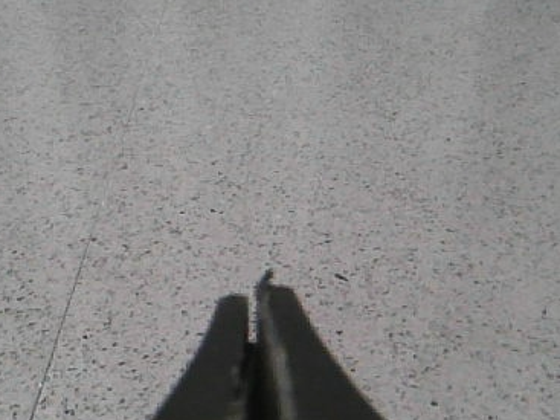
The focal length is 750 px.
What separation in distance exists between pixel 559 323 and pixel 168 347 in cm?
16.9

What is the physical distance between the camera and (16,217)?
0.39 meters

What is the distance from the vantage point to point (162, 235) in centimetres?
37.7

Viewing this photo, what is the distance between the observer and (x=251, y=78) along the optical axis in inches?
19.85

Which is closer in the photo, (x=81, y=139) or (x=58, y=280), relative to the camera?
(x=58, y=280)

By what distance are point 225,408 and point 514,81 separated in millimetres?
465

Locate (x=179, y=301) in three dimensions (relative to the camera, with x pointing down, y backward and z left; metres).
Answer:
(0.041, -0.344, 0.046)

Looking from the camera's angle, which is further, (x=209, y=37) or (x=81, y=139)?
(x=209, y=37)

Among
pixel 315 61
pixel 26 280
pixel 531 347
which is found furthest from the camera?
pixel 315 61

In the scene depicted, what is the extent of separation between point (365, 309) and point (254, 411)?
25.7 cm

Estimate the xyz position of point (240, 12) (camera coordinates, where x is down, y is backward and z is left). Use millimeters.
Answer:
(-157, -589, 32)

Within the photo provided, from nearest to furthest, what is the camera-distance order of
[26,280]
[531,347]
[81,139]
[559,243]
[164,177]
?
1. [531,347]
2. [26,280]
3. [559,243]
4. [164,177]
5. [81,139]

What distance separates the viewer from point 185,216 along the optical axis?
15.37 inches

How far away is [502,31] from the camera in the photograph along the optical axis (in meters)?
0.57

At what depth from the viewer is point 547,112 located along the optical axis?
1.561 feet

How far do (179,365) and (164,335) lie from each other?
0.02 m

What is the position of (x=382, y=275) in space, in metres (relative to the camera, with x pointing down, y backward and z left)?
(0.030, -0.360, -0.048)

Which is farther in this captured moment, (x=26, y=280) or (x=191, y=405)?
(x=26, y=280)

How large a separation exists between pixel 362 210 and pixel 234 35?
221mm

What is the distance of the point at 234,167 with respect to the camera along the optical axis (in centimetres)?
42.5

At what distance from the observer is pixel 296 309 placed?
108 mm

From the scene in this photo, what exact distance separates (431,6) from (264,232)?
0.31m

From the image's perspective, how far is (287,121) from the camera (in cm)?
46.3
